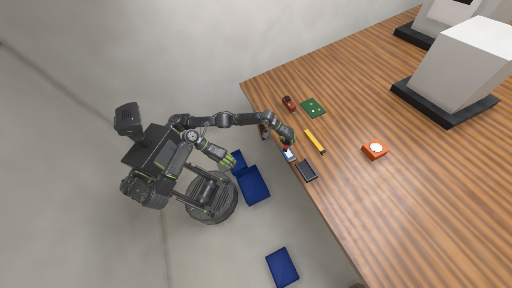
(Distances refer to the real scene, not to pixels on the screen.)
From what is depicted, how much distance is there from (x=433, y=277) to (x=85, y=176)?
7.017 feet

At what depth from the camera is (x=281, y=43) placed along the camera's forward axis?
6.612 ft

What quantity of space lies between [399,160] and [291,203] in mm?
1060

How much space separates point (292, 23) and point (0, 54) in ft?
7.428

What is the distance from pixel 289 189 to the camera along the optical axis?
1.935 m

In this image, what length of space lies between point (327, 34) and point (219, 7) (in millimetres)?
1344

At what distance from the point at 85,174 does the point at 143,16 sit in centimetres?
127.7

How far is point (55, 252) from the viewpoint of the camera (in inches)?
38.08

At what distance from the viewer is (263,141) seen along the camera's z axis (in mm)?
2324

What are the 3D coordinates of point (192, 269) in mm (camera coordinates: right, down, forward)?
(-595, 1176, 1689)

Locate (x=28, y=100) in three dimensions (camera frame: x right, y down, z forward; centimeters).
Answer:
(-150.9, -28.9, 119.6)

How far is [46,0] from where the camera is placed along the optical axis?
1140 mm

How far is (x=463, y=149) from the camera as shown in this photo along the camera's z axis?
3.387 feet

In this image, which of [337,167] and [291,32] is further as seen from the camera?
[291,32]

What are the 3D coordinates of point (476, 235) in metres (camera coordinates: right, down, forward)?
(1.005, 0.417, 0.822)

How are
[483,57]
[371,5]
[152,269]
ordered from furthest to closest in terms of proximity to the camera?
[371,5], [152,269], [483,57]

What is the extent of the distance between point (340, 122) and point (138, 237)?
1912 mm

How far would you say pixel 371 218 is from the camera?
0.928 meters

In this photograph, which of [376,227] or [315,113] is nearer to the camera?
[376,227]

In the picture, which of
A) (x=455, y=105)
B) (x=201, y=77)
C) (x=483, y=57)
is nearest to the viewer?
(x=483, y=57)

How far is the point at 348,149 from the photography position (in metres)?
1.153

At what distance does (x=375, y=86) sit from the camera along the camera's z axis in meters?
1.393

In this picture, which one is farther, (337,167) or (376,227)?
(337,167)
